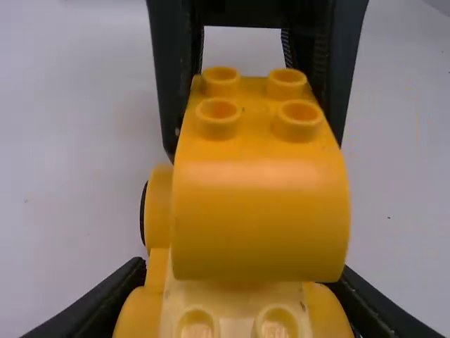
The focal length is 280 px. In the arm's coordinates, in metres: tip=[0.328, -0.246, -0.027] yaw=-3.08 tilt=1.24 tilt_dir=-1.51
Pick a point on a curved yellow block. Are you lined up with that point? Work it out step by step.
Curved yellow block: at (261, 220)
Going straight down, the gripper lands at: (232, 271)
Offset right in the picture ≈ 0.006 m
Offset up in the picture ≈ -0.012 m (measured in the arm's xy plane; from this camera angle, the point appears above the landing spot)
Picture right, in the arm's axes = (cos(yaw), sin(yaw)) = (cos(-3.08), sin(-3.08)) = (-0.998, -0.062)
Picture up, in the arm's axes = (-sin(yaw), cos(yaw)) = (0.062, -0.998)
Move = offset right · picture right + offset up · picture up = 0.006 · (-0.998, -0.062) + (-0.012) · (0.062, -0.998) = (-0.007, 0.012) m
Target = tip + move = (0.328, -0.246) + (-0.007, 0.012) = (0.321, -0.234) m
Distance to move = √((-0.007)² + 0.012²) = 0.014 m
Lined up (within 0.02 m)? 0.014 < 0.02, so yes
